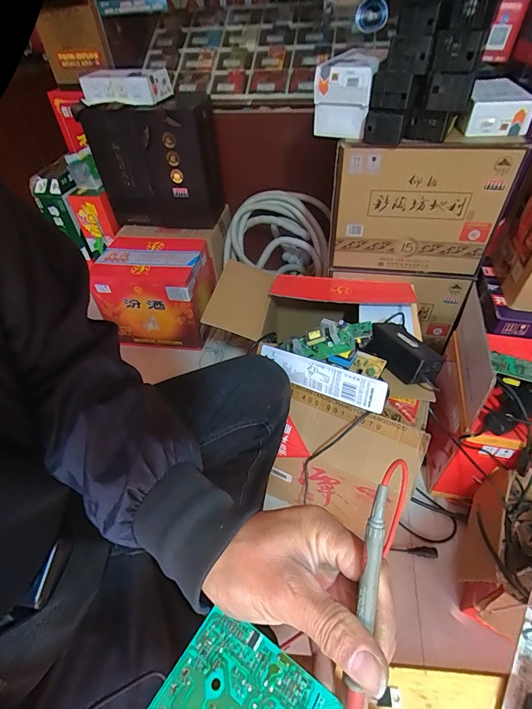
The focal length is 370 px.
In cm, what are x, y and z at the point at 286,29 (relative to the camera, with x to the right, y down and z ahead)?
(6.1, -98.1, 110.1)

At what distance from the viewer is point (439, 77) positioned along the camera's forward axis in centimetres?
66.1

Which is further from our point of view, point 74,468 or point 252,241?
point 252,241

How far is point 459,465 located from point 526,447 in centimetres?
13.5

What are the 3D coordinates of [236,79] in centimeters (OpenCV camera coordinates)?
(-8.6, -81.4, 107.9)

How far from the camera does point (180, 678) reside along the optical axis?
0.228 metres

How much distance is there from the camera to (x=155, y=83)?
38.70 inches

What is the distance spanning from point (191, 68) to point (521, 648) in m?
1.467

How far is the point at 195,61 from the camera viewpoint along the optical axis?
1128mm

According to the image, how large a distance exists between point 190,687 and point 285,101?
1.261 metres

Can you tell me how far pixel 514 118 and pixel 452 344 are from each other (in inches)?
18.72

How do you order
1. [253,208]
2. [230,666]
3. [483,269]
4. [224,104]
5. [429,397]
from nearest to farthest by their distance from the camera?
[230,666] → [429,397] → [483,269] → [224,104] → [253,208]

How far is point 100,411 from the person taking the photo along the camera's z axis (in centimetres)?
28.2

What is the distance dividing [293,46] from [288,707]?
4.696ft

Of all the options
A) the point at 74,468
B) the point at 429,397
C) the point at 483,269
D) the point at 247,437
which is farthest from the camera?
the point at 483,269

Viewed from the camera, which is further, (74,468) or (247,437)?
(247,437)

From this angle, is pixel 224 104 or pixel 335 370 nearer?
pixel 335 370

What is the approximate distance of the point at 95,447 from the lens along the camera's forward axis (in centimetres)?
27.4

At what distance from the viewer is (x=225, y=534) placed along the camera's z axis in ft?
0.767

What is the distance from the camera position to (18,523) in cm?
27.6

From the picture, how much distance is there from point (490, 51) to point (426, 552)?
1.136m

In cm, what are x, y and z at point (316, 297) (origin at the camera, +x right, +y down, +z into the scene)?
(13.1, -14.7, 95.0)

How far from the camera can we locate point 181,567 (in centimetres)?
24.1
